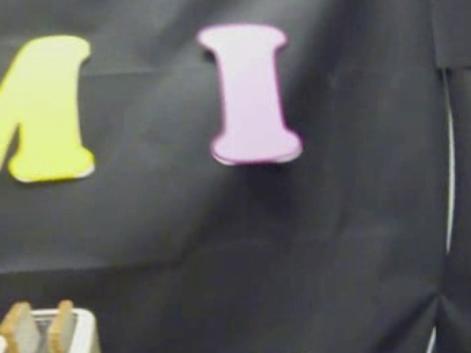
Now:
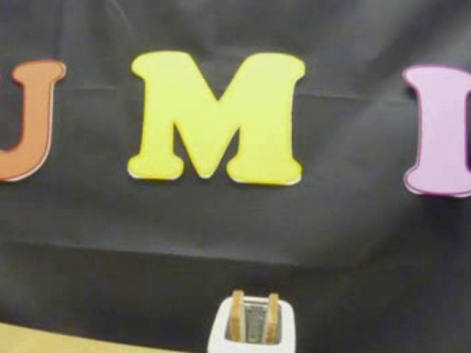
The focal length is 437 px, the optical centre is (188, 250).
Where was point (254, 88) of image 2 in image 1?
[33, 76]
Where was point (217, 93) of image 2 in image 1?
out of view
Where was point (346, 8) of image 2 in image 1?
out of view
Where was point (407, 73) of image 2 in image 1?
[202, 36]
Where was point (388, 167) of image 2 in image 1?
[192, 140]
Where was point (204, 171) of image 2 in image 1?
out of view
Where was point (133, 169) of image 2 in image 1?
out of view
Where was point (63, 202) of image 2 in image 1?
out of view
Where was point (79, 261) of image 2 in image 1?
out of view
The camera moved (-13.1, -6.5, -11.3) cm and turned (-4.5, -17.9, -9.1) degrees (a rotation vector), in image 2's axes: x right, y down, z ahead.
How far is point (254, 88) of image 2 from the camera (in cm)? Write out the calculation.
Match in image 1: (33, 76)
Lens distortion: too large to triangulate
Depth by eye ~ 83.0 cm
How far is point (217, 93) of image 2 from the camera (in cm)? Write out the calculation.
Match in image 1: out of view, so can't triangulate
Depth by eye ~ 84.4 cm
